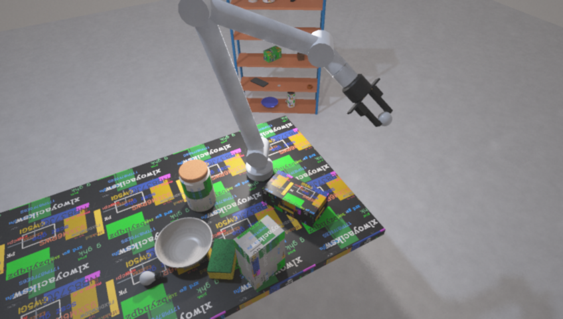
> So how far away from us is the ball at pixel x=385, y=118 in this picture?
90.9 centimeters
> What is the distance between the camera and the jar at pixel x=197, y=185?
92.0 centimeters
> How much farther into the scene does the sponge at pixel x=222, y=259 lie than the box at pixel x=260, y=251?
11.3 centimeters
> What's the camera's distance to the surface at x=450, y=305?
170.4 centimeters
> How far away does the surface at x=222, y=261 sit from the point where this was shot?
85.1 centimeters
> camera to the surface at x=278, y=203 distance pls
98.1 centimeters
